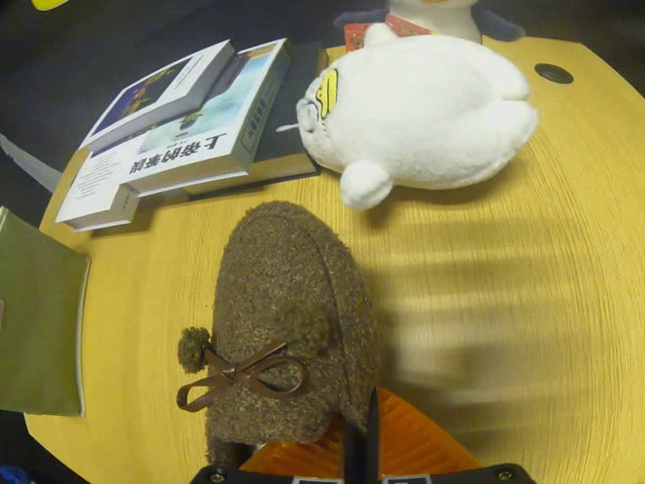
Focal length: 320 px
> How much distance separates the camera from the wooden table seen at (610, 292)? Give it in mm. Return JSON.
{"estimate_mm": 178}
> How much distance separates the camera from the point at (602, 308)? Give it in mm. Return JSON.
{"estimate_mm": 175}
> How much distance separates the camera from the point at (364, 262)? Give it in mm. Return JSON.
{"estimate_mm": 260}
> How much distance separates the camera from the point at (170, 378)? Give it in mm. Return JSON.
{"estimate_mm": 266}
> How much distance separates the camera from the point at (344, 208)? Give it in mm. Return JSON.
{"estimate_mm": 292}
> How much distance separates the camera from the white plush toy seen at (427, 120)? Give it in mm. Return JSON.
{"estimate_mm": 187}
